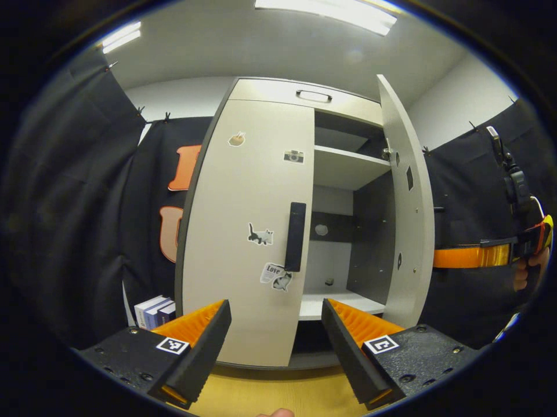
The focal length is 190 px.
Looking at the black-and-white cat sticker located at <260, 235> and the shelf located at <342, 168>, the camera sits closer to the black-and-white cat sticker.
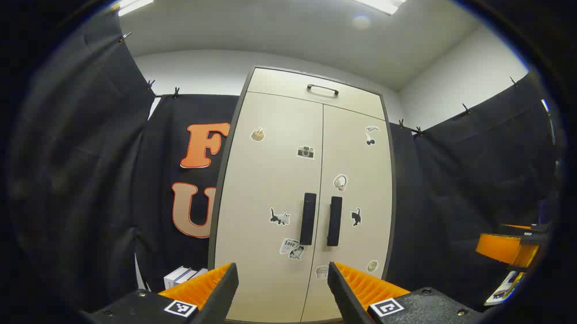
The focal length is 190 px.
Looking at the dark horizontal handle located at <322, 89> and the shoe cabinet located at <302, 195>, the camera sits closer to the shoe cabinet.
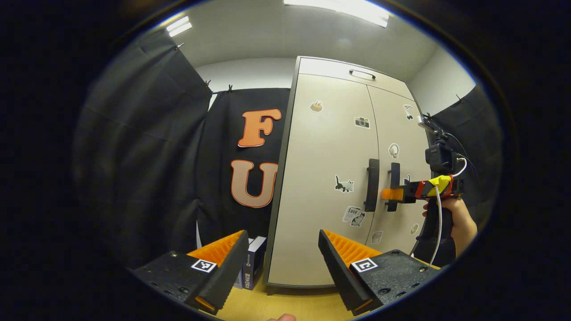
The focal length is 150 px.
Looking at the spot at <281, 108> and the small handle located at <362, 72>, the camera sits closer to the small handle located at <362, 72>.
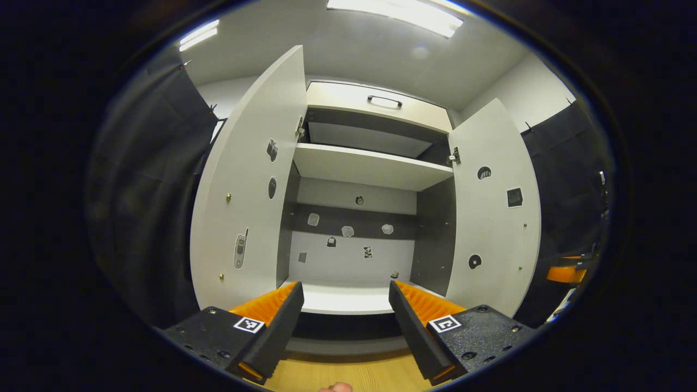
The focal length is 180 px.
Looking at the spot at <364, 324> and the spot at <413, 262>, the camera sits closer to the spot at <364, 324>.
